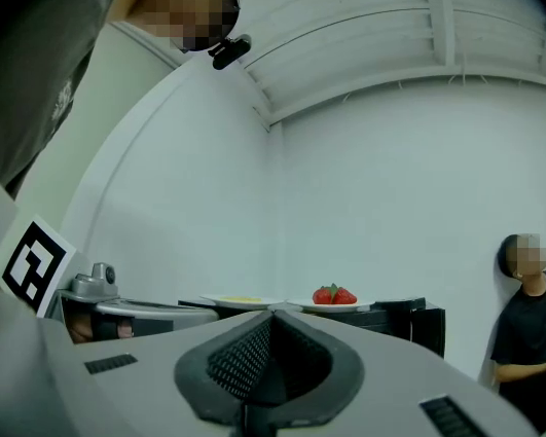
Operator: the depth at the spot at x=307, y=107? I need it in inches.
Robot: About 55.9 inches.
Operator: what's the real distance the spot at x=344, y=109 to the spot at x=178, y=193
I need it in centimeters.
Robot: About 153.6 centimeters.
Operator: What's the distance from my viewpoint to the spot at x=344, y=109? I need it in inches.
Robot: About 48.8 inches.
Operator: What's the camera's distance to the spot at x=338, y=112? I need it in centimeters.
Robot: About 126.4 centimeters.
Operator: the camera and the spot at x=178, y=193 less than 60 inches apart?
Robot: Yes.
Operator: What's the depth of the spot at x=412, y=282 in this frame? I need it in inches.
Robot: About 24.2 inches.
